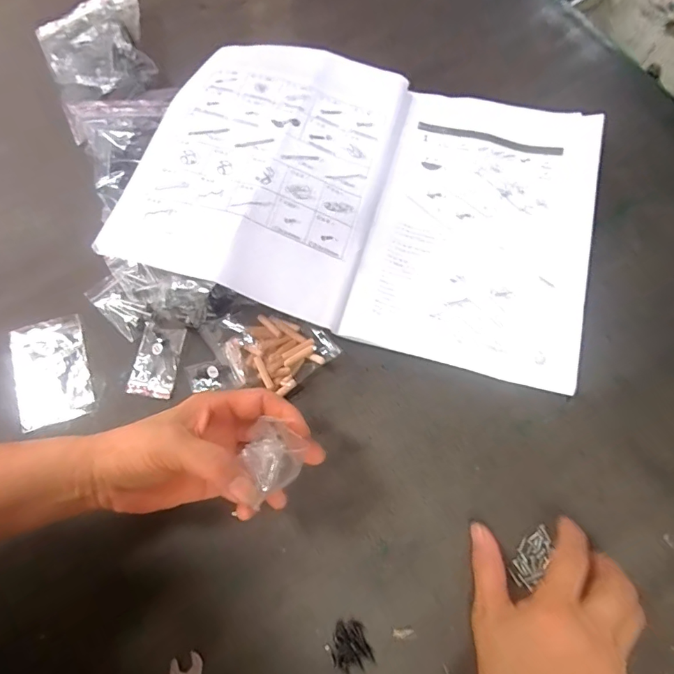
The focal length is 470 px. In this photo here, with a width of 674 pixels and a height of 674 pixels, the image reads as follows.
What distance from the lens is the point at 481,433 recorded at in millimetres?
380

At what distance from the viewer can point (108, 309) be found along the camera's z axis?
16.35 inches

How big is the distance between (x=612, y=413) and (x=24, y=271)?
1.725 ft

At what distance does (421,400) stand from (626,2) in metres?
0.60

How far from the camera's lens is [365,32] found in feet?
1.75

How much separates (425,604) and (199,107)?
18.04 inches

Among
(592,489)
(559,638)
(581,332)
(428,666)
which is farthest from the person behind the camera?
(581,332)

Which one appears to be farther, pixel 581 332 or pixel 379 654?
pixel 581 332

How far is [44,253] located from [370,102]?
344 mm

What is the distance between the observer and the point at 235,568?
1.140 ft

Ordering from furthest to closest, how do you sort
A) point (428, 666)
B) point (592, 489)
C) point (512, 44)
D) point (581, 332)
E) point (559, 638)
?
point (512, 44) → point (581, 332) → point (592, 489) → point (428, 666) → point (559, 638)

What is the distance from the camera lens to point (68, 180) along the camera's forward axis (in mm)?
458

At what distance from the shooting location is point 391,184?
0.44 metres

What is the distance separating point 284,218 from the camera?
0.39 meters

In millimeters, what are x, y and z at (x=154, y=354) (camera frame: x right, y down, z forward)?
(-155, 15, 399)

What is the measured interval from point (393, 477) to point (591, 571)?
5.66 inches

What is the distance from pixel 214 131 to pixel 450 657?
463 millimetres

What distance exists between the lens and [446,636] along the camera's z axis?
333 millimetres

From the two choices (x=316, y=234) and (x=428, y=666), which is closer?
(x=428, y=666)

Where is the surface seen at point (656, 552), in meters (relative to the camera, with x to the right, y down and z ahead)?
(0.239, 0.162, 0.351)

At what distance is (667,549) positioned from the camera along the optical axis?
35.1cm

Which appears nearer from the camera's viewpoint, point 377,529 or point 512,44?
point 377,529

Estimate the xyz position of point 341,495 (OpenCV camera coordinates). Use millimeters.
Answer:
(4, 123, 365)
